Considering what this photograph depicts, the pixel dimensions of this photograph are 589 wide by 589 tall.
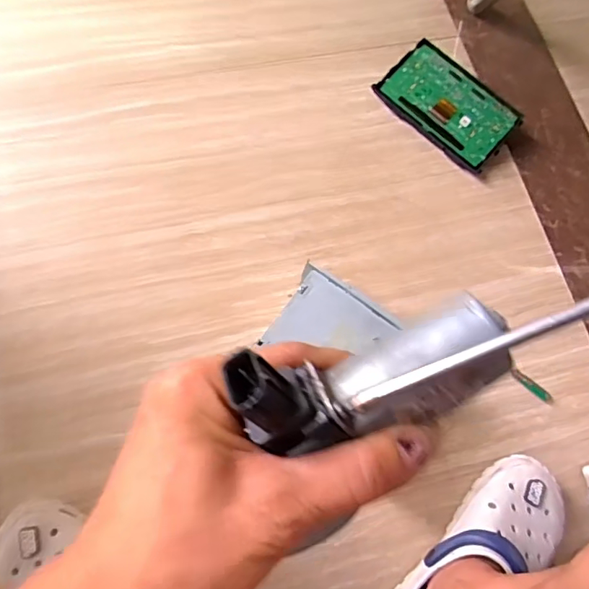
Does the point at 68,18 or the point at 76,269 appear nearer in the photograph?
the point at 76,269

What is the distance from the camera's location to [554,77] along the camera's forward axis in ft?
2.489

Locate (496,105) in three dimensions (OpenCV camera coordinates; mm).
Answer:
(287, -268, 716)

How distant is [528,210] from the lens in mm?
712

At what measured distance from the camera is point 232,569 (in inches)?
6.20

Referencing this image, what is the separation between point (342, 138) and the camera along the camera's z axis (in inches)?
28.75

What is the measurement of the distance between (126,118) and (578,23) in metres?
0.712

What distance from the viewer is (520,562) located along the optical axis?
50.6 centimetres

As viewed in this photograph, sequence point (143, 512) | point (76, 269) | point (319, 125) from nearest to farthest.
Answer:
point (143, 512), point (76, 269), point (319, 125)

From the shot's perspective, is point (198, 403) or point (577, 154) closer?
point (198, 403)

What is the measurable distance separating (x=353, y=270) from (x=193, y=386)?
0.533 metres

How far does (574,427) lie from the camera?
2.082ft

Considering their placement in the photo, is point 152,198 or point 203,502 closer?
point 203,502

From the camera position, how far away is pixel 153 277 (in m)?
0.664

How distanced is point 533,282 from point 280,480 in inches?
24.24

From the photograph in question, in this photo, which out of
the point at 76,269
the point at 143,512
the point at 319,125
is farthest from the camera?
the point at 319,125

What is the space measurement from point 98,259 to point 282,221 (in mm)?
249

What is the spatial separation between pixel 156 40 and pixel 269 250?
388 millimetres

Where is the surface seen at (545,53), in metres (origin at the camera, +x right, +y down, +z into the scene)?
(0.380, -0.364, 0.764)

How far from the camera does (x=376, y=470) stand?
0.171 m

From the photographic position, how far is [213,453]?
16.8 centimetres

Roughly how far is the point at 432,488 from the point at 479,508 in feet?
0.259

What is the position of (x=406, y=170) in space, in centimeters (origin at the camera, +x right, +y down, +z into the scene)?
(16.0, -17.7, 72.1)
